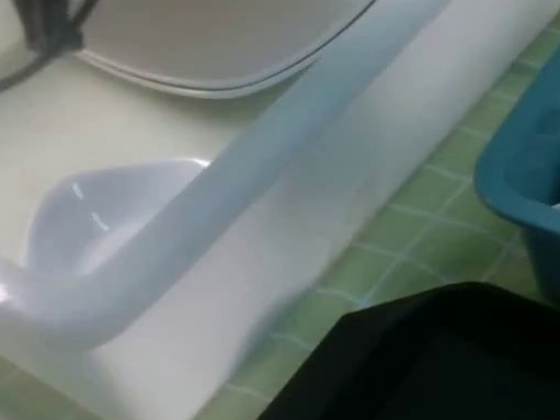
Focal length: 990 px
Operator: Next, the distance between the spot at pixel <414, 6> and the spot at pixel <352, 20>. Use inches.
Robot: 7.4 inches
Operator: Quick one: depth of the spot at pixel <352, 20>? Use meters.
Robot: 0.675 meters
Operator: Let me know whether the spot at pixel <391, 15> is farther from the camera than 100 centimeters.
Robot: No
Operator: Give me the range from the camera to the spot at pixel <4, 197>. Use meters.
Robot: 0.651 meters
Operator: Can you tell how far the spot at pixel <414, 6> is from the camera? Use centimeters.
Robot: 49.0 centimeters
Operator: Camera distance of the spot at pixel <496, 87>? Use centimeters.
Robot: 66.5 centimeters
